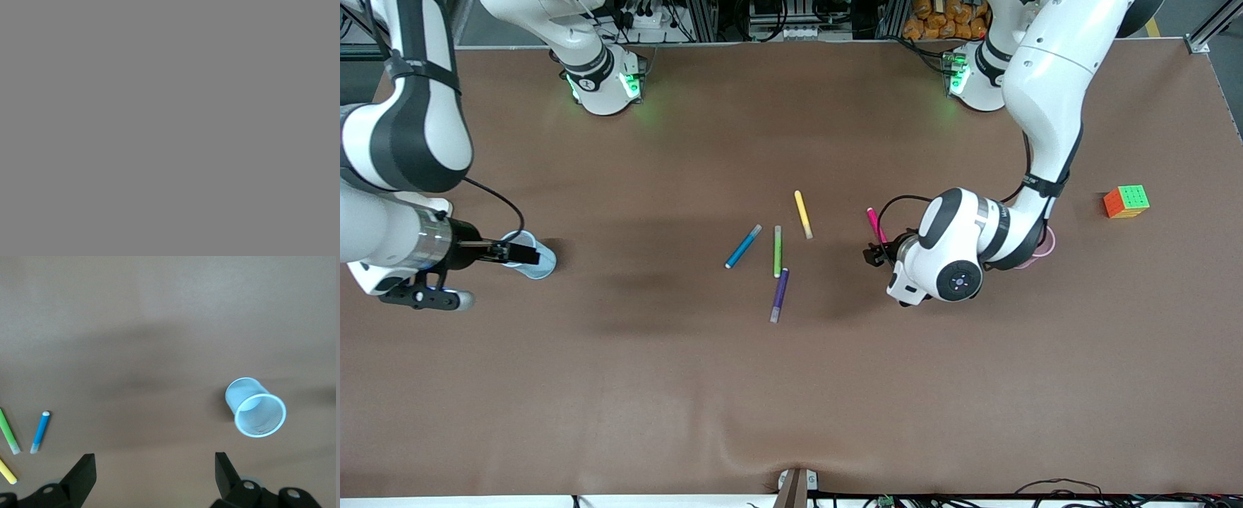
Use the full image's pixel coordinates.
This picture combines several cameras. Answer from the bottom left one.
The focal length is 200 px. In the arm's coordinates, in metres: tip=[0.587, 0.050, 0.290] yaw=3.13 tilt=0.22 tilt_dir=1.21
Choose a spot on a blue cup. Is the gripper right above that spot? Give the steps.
Blue cup: at (256, 407)
Spot straight below the gripper: (173, 367)
Gap right in the image ≈ 0.183 m
Gap up in the image ≈ -0.088 m
Image right, in the arm's axes = (cos(yaw), sin(yaw)) = (cos(3.13), sin(3.13)) = (-1.000, 0.012)
Image up, in the arm's axes = (-sin(yaw), cos(yaw)) = (-0.012, -1.000)
Move = gap right * image right + gap up * image up = 0.183 * (-1.000, 0.012) + (-0.088) * (-0.012, -1.000) = (-0.182, 0.090) m
Target = tip + move = (0.587, 0.050) + (-0.182, 0.090) = (0.405, 0.140) m
Length of the move = sqrt((-0.182)^2 + 0.090^2) = 0.203 m
Lined up (within 0.02 m)? 0.203 >= 0.02, so no
